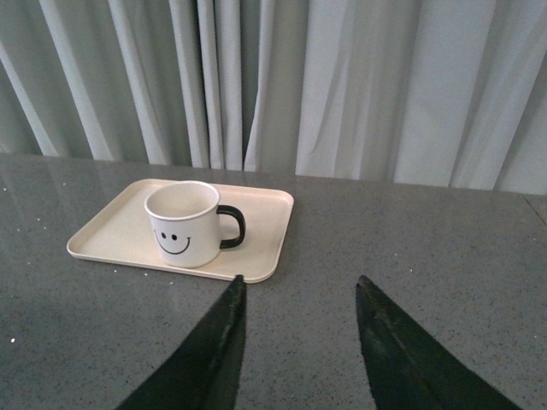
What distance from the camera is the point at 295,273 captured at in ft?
1.462

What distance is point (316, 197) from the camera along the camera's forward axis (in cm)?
61.2

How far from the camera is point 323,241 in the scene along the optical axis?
503mm

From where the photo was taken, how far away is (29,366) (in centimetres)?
33.8

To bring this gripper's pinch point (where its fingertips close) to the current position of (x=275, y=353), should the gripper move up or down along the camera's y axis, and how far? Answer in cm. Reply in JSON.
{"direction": "down", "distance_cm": 12.6}

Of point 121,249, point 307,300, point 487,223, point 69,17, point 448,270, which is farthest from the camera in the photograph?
point 69,17

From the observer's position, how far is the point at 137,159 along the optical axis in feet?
2.508

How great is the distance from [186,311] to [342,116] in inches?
15.78

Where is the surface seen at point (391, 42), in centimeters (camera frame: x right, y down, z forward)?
(18.4, -26.0, 52.5)

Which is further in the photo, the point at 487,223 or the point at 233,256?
the point at 487,223

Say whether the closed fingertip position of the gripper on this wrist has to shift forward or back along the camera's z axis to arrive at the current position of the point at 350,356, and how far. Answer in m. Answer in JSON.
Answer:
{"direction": "forward", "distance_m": 0.244}

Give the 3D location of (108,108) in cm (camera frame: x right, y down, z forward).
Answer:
(-34.1, -20.9, 70.0)

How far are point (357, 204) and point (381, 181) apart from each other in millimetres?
108

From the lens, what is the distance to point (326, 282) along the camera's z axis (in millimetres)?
432

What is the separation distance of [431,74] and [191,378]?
585 mm

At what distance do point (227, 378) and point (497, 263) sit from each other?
50.2 centimetres

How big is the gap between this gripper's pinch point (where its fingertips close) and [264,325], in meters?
0.298

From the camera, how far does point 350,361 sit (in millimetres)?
340

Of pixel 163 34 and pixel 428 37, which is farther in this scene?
pixel 163 34

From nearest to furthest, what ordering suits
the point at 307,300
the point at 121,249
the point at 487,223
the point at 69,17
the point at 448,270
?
the point at 307,300
the point at 448,270
the point at 121,249
the point at 487,223
the point at 69,17

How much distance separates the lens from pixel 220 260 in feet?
1.533

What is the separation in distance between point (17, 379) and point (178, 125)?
1.660 ft

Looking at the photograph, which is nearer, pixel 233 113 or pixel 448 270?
pixel 448 270

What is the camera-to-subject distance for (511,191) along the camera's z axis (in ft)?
2.041

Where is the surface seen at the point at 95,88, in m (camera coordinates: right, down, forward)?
(-0.352, -0.238, 0.666)

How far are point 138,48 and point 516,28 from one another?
59.0 cm

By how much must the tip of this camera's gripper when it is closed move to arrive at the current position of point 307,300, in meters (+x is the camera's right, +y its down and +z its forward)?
(0.032, 0.087, 0.307)
